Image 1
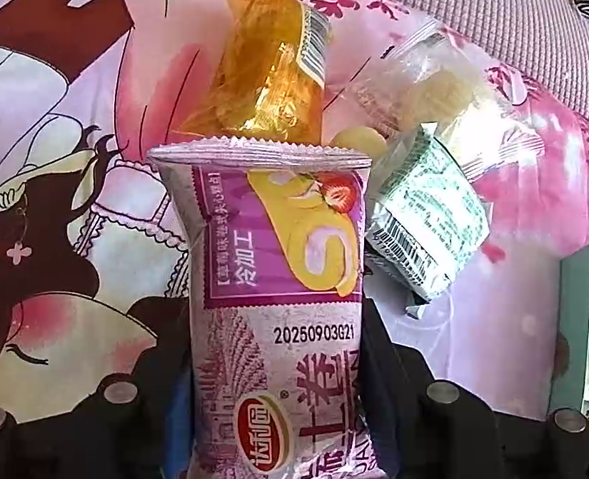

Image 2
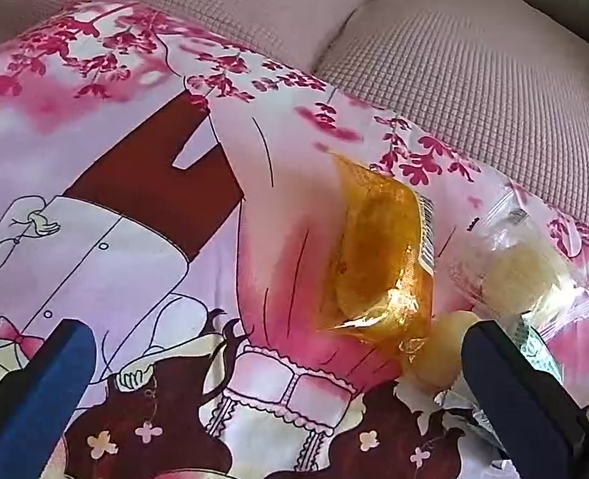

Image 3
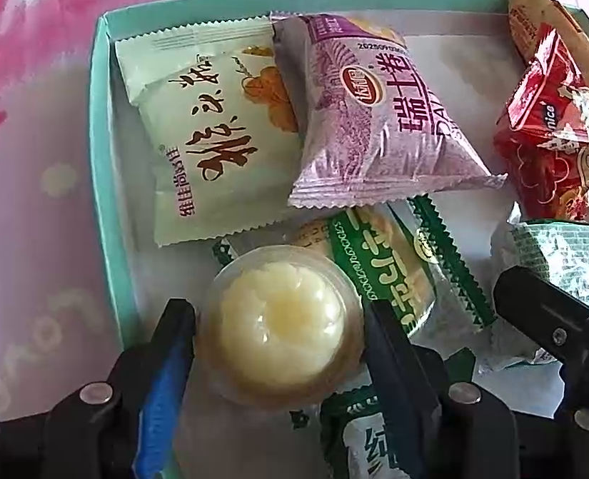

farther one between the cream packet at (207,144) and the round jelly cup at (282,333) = cream packet
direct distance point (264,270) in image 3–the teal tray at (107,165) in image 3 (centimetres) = 6.1
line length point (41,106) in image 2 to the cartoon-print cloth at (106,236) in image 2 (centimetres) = 11.2
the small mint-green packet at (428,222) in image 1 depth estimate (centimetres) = 17.3
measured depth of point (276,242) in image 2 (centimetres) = 23.4
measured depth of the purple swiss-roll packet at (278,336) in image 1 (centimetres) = 9.1
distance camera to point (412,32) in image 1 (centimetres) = 27.4
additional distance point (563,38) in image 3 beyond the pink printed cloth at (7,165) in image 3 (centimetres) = 3.7
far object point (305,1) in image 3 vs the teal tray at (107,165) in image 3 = point (305,1) in image 3
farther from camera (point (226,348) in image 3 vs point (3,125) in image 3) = point (3,125) in image 3
